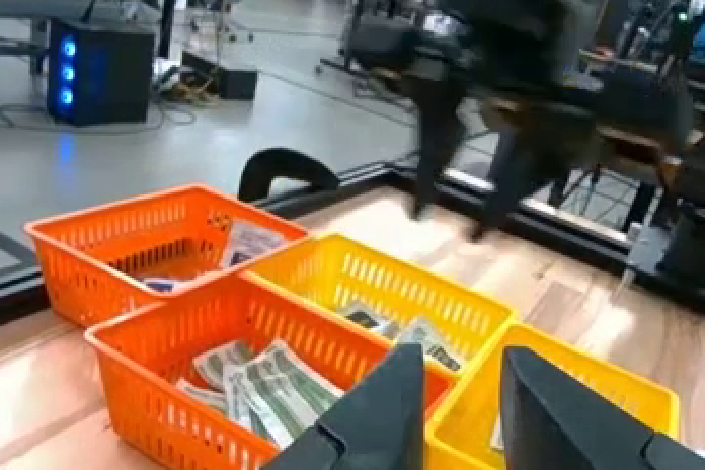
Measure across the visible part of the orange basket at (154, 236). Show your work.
Physical size ≈ 15.4 cm
Edges: (45, 279), (254, 208)
Size in the image = √((254 - 45)² + (279 - 208)²) = 221 px
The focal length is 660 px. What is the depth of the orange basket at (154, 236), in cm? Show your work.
Distance from the camera = focal length × physical size / size in the image = 660 × 15.4 / 221 = 46.0 cm
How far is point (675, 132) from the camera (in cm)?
31.5
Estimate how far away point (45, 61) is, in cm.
310.2
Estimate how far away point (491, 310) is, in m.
0.455
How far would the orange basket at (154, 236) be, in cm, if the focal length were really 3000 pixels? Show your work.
Distance from the camera = focal length × physical size / size in the image = 3000 × 15.4 / 221 = 209.0 cm
